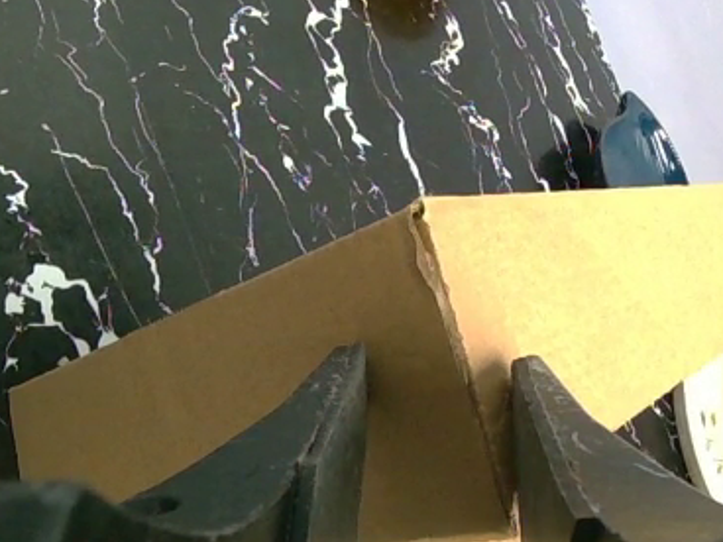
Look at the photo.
Work out how far the spot at pixel (708, 413) is from the camera's viewpoint.
1. 123.9 centimeters
2. 257.7 centimeters
3. 59.6 centimeters
3
What's the depth of the spot at pixel (118, 197) in this frame?
1. 30.8 centimeters
2. 66.9 centimeters
3. 14.2 centimeters
1
Is the spot at pixel (91, 226) at a shallower depth than the spot at pixel (12, 425)?
1. No
2. Yes
1
Please report the distance between the lens and the spot at pixel (419, 293).
1. 14.1 centimeters
2. 8.4 centimeters
1
Estimate the real-world distance between the spot at pixel (91, 226) and the spot at pixel (12, 425).
1. 8.0 centimeters
2. 1.9 centimeters
3. 3.9 centimeters
4. 1.0 centimeters
1
How far apart are the spot at pixel (419, 293) and the spot at pixel (708, 413) in real space, point to point?
1. 31.3 centimeters
2. 54.2 centimeters
2
How far is the spot at pixel (118, 197) away from the spot at pixel (195, 336)?
1. 14.2 centimeters
2. 30.6 centimeters
1
